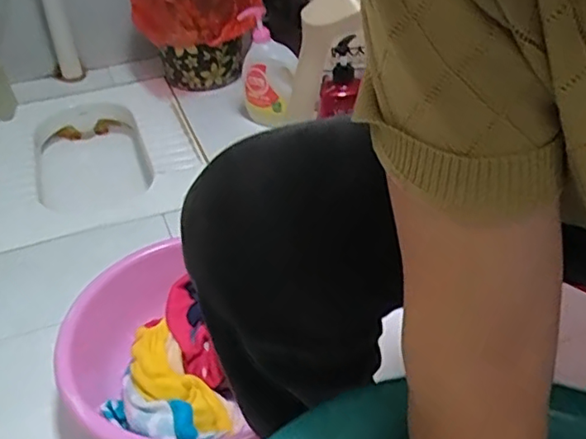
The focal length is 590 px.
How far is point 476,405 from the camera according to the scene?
0.900ft

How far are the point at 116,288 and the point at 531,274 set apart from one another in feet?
1.946

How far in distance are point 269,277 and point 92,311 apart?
432mm

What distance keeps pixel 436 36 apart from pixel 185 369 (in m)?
0.580

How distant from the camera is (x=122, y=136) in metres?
1.418

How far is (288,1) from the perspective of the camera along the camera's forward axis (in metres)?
1.404

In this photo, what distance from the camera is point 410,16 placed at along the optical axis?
0.695 feet

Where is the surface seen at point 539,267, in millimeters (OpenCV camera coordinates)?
(105, 21, 261)

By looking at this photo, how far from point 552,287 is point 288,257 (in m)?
0.152

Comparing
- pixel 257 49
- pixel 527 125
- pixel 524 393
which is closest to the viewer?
pixel 527 125

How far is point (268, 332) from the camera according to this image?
0.364 metres

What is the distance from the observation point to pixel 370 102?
266mm

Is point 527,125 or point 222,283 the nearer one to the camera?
point 527,125

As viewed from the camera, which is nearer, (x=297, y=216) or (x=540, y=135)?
(x=540, y=135)

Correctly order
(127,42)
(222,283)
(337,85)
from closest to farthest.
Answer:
(222,283)
(337,85)
(127,42)

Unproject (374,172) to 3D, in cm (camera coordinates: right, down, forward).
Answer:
(5.3, -3.0, 38.8)

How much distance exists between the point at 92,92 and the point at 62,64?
4.39 inches

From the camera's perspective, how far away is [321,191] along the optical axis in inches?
14.55

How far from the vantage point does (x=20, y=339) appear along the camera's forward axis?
80.8 cm

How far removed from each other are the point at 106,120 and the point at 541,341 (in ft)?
4.374

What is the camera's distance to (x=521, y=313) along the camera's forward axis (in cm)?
26.8

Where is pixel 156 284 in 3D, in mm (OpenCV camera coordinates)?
(-183, 87, 793)
